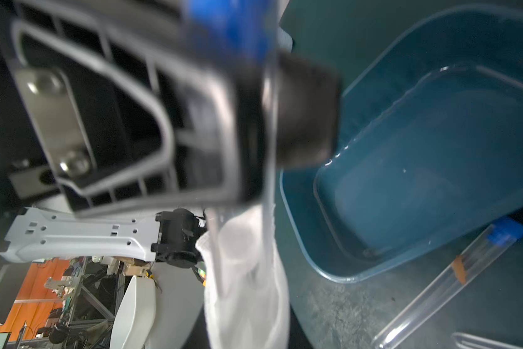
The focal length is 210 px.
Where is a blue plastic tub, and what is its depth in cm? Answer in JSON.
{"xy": [430, 168], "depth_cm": 21.5}
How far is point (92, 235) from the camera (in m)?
0.30
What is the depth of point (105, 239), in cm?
31.1
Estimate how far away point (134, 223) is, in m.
0.33
